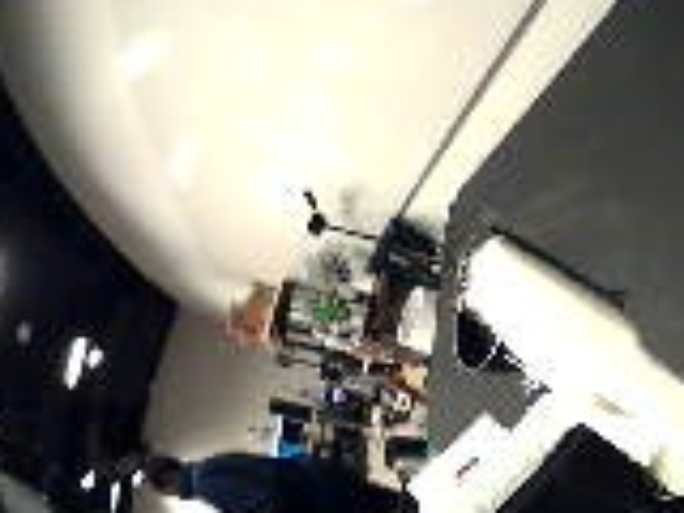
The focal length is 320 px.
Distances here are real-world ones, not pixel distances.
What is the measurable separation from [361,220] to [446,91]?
855mm

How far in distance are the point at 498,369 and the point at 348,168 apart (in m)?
0.952

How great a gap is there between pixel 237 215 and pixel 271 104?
1.037 meters

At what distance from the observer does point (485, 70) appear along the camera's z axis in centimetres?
69.0

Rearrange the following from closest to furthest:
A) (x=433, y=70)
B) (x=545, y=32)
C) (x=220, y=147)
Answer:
1. (x=545, y=32)
2. (x=433, y=70)
3. (x=220, y=147)

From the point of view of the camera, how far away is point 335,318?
5.757 ft

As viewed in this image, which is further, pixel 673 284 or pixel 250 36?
pixel 250 36

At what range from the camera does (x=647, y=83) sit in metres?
0.304

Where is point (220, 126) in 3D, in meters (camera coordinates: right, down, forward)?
(-0.531, -0.507, 1.302)

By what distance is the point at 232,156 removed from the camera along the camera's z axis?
1460 mm

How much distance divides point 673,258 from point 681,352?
11.6 centimetres

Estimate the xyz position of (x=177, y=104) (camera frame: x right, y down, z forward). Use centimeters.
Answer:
(-74.0, -58.9, 128.0)

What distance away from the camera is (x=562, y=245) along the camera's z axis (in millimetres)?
493

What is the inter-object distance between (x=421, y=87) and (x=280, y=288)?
220.6cm

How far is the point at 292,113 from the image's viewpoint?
1092 millimetres

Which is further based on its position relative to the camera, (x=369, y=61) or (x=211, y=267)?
(x=211, y=267)

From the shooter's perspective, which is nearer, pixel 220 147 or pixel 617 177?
pixel 617 177

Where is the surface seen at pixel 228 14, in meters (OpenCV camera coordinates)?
(-0.390, -0.675, 0.812)

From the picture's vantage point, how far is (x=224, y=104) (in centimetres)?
117.5

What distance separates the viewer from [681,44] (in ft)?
0.742

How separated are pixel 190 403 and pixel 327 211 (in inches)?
225.36

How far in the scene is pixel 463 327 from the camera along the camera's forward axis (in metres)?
0.666

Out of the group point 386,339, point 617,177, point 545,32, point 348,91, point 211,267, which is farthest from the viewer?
point 211,267
